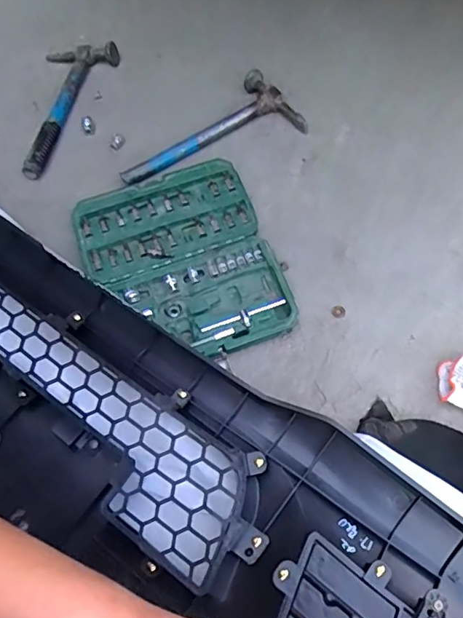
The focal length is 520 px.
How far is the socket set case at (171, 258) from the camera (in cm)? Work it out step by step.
Endpoints: (151, 181), (215, 357)
Physical span: about 24.6 cm
Span in the image = sqrt((215 - 151)^2 + (357 - 181)^2) = 187 px
Distance = focal length * physical span / span in the image = 520 * 24.6 / 187 = 68.4 cm
